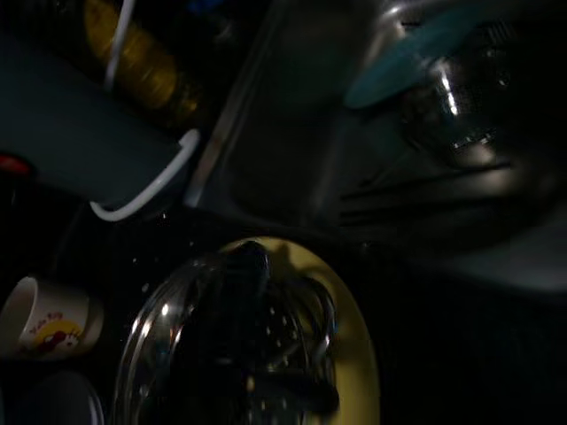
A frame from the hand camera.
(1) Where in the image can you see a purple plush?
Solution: I can't answer that: there isn't a purple plush in the photo.
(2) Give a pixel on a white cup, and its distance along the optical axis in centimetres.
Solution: (43,318), 36.4 cm
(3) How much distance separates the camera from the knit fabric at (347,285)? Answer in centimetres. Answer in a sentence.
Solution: I don't see the knit fabric anywhere in the frame.
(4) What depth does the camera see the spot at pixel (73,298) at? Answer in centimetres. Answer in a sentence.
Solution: It's about 39.6 cm away.
